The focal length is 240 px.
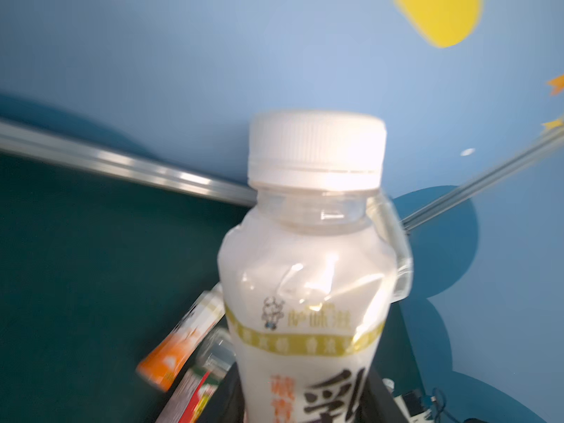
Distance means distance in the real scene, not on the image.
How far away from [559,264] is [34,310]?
105.0cm

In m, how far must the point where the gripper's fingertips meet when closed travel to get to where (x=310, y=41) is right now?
0.370

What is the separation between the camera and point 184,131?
0.448 metres

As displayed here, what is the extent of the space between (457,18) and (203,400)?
64.2cm

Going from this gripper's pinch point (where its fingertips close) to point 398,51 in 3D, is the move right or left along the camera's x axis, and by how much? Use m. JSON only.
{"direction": "right", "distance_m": 0.170}

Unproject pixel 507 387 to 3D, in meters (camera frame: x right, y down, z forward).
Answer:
(0.602, 0.437, 0.554)

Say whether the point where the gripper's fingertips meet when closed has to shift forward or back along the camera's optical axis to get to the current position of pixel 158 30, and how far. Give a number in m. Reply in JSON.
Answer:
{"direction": "forward", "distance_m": 0.227}

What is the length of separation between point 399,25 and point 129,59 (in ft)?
1.194

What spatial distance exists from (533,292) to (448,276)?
199mm

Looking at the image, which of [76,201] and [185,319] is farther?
[76,201]

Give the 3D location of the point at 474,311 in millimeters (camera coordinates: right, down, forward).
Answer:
(572, 277, 642)

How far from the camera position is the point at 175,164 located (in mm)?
513

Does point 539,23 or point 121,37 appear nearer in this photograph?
point 121,37

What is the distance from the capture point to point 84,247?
0.441 meters

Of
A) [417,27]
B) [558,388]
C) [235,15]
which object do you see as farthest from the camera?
[558,388]

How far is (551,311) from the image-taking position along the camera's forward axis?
51.2 cm

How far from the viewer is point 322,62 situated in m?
0.363

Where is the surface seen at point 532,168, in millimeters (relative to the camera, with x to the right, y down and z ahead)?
(666, -107, 587)

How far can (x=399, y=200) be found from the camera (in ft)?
2.487

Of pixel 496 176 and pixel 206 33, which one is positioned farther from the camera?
pixel 496 176

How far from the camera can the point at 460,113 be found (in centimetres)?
47.2

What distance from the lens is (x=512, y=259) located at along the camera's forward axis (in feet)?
1.935

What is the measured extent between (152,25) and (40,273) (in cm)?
38.3

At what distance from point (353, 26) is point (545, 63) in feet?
1.197

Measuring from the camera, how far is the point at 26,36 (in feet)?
1.022

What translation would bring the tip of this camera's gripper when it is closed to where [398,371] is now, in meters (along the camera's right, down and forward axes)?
(0.348, 0.392, 0.568)

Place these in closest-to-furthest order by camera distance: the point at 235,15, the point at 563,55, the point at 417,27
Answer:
the point at 235,15 → the point at 417,27 → the point at 563,55
